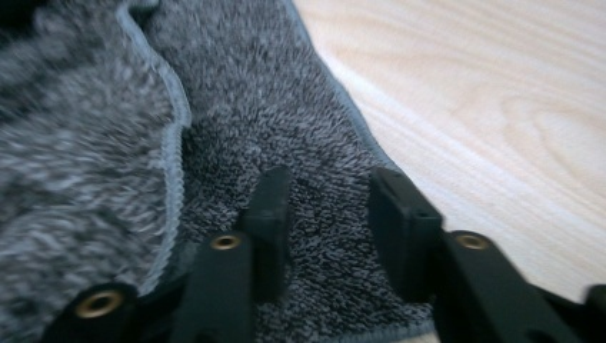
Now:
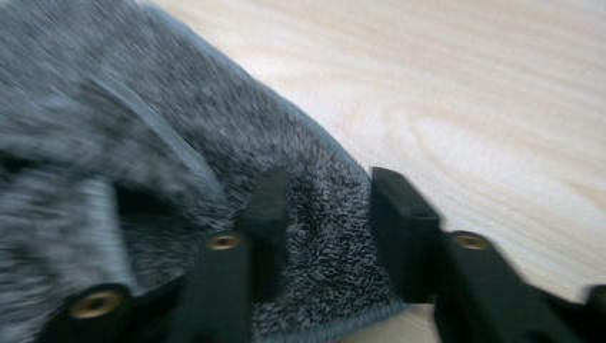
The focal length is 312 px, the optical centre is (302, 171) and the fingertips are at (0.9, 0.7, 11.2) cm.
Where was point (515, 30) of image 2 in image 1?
out of view
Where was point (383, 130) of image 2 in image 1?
[503, 121]
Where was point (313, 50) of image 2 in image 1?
[424, 28]
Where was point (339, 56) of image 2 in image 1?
[453, 38]
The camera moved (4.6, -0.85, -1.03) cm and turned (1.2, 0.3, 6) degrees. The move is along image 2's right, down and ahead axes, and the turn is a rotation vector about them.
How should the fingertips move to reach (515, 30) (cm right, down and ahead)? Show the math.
In image 1: out of view, so can't triangulate
Depth by eye: about 16.4 cm
Right of the camera = (x - centre x) * depth / focal length = (515 - 302) * 16.4 / 312 = 11.2 cm
Down from the camera = (y - centre y) * depth / focal length = (30 - 171) * 16.4 / 312 = -7.4 cm
From the fingertips = (right, down, depth) - fingertips = (11.2, -7.4, 16.4) - (0.9, 0.7, 11.2) = (10.3, -8.1, 5.2) cm
Is that point where the fingertips would close? no
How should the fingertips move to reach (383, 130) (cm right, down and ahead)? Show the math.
In image 1: (503, 121)
Lens distortion: small
Corrected for the turn = (503, 121) rotated by (-1.2, -0.3, -6) degrees = (494, 107)
Shift in x = 494 - 383 = 111 px
Pixels from centre = 494 - 302 = 192 px
Depth = (focal length * move right - pixels from centre * move ahead) / shift = (312 * 4.6 - 192 * (-1.03)) / 111 = (1435.2 - (-197.76)) / 111 = 1632.96 / 111 = 14.7 cm
Right of the camera = (x - centre x) * depth / focal length = (383 - 302) * 14.7 / 312 = 3.8 cm
Down from the camera = (y - centre y) * depth / focal length = (130 - 171) * 14.7 / 312 = -1.9 cm
From the fingertips = (right, down, depth) - fingertips = (3.8, -1.9, 14.7) - (0.9, 0.7, 11.2) = (2.9, -2.6, 3.5) cm
Is that point where the fingertips would close? no
